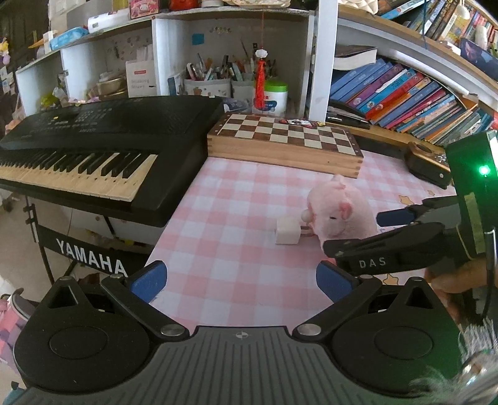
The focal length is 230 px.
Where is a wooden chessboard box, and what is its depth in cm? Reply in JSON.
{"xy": [286, 140], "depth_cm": 39.5}
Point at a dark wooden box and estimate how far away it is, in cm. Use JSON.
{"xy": [426, 165], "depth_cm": 39.3}
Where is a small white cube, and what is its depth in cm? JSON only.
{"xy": [288, 230], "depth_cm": 26.7}
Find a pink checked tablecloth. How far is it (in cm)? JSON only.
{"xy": [237, 199], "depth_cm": 34.2}
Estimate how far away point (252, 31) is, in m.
0.59
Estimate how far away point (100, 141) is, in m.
0.43
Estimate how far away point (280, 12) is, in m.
0.39
